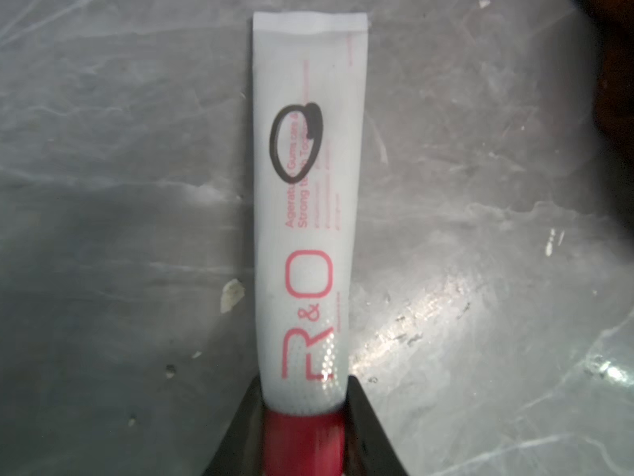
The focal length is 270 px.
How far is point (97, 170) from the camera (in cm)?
11.0
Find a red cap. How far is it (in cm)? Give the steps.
Position in the image: (302, 440)
Edge pixels: (263, 442), (344, 444)
Span in the image = √((344 − 263)² + (444 − 442)²) = 81 px
True span ≈ 2.4 cm
Depth = focal length × true span / span in the image = 270 × 2.4 / 81 = 8.0 cm
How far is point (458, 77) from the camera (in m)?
0.129
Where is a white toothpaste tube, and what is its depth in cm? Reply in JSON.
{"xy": [310, 48], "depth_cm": 10.4}
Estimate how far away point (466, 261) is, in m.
0.122
